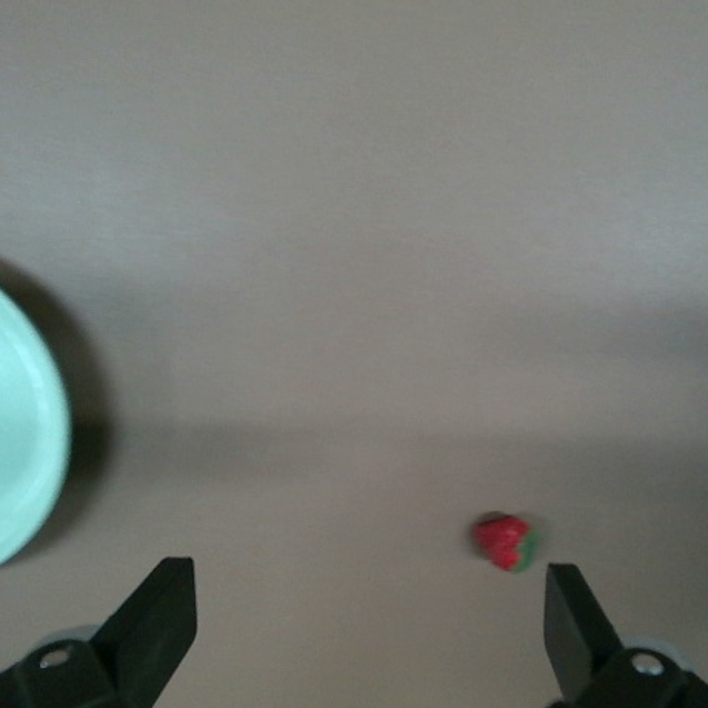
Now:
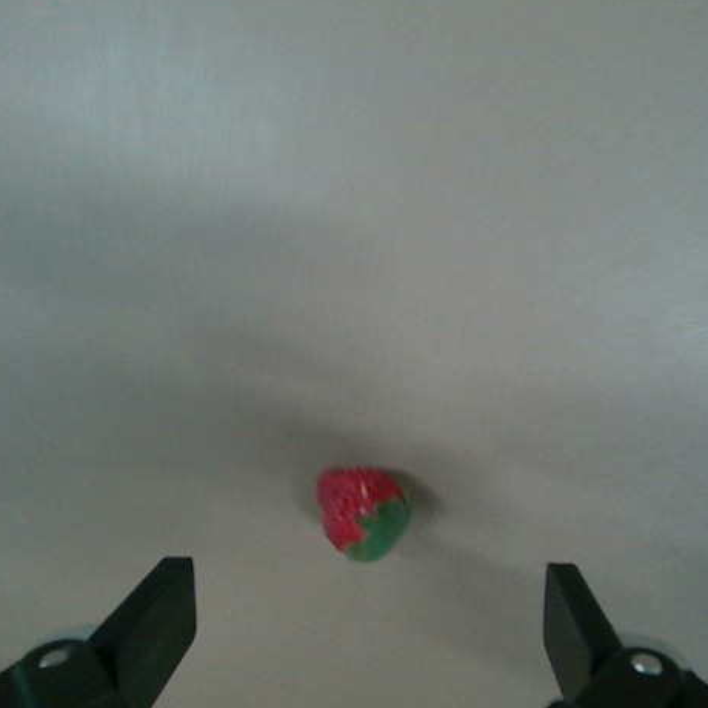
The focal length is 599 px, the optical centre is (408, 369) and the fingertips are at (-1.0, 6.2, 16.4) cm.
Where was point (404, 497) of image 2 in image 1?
[539, 532]
